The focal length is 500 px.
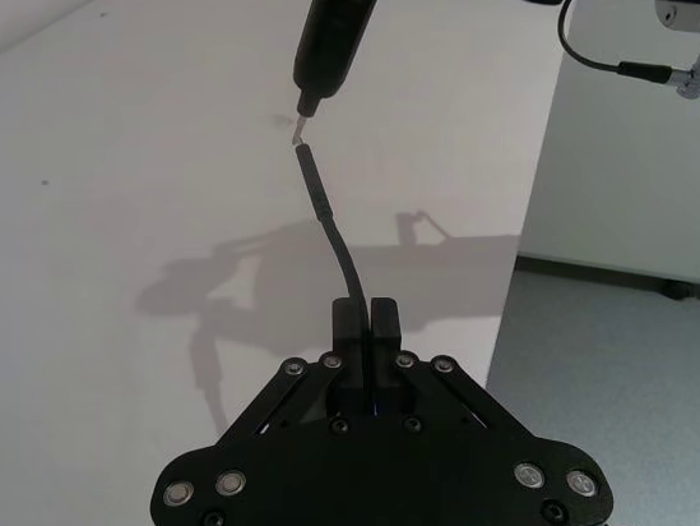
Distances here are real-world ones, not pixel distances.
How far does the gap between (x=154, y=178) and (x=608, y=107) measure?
1014 mm

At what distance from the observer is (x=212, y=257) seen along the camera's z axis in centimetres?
32.1

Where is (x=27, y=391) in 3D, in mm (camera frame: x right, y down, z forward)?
(-175, 70, 267)

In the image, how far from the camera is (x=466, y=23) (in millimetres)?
528

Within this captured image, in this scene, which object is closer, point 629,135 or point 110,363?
point 110,363

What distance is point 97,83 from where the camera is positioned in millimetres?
432

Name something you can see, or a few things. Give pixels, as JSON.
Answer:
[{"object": "cable", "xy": [337, 239]}]

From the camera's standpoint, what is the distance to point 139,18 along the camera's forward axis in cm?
50.8

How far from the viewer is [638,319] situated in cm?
134.1

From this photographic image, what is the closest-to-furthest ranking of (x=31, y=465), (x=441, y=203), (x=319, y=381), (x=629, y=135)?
(x=319, y=381)
(x=31, y=465)
(x=441, y=203)
(x=629, y=135)

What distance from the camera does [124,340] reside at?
28.5 centimetres

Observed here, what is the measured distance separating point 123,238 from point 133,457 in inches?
5.73

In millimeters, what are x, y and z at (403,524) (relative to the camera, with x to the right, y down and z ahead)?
(9, 46, 87)

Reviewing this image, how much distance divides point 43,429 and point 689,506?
1.27 meters

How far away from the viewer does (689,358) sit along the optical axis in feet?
4.18

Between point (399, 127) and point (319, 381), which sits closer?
point (319, 381)

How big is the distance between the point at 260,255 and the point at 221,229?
3.6cm

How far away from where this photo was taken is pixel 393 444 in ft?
0.34
